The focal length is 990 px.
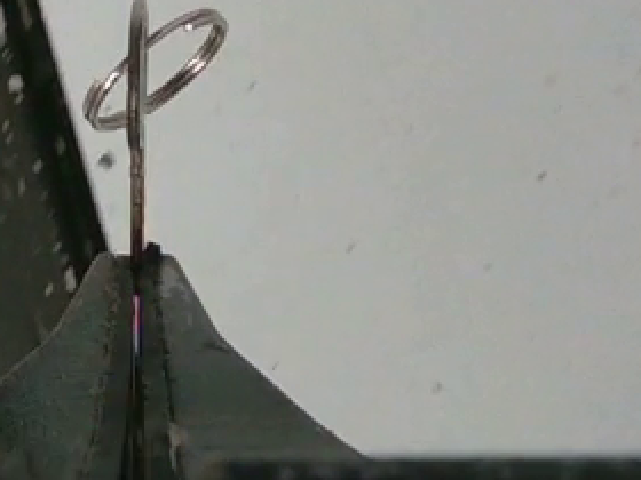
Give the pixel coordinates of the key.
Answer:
(140, 174)

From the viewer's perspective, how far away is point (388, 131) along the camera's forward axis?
337 millimetres

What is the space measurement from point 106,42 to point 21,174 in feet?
0.191

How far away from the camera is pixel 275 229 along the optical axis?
1.117 ft

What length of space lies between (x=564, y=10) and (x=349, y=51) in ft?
0.228

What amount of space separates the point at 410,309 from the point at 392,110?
0.066 m

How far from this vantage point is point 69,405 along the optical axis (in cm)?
8.5

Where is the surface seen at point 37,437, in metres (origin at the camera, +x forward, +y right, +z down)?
(0.077, -0.023, 0.016)

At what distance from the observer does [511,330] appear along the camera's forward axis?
1.082ft

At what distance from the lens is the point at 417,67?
1.102 feet

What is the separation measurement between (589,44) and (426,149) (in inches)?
2.37

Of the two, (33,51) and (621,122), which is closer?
(621,122)

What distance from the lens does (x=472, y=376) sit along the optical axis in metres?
0.331

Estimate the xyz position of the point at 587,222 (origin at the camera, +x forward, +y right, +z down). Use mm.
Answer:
(328, 81, -6)

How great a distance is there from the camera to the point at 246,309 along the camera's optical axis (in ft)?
1.119

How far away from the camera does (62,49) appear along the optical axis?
0.352 meters

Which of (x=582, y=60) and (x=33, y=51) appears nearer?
(x=582, y=60)
